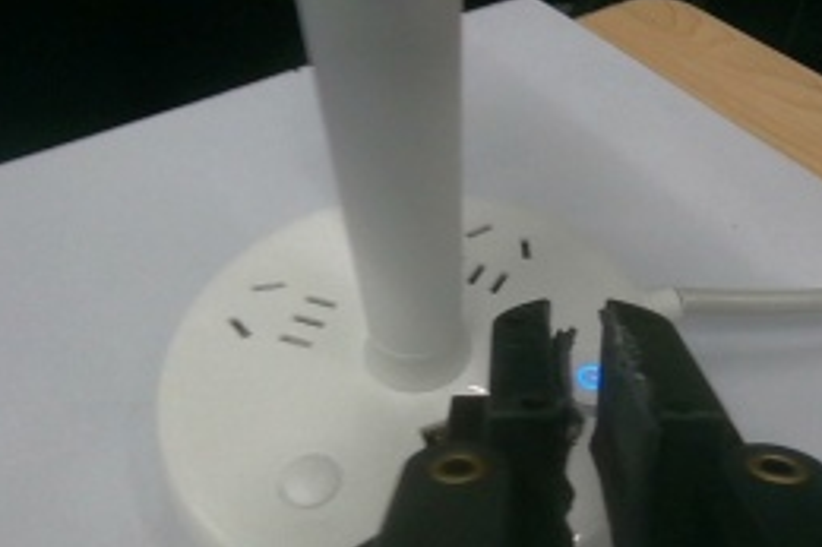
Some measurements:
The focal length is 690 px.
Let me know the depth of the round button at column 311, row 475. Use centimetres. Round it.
14 cm

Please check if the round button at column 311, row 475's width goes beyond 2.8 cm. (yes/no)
no

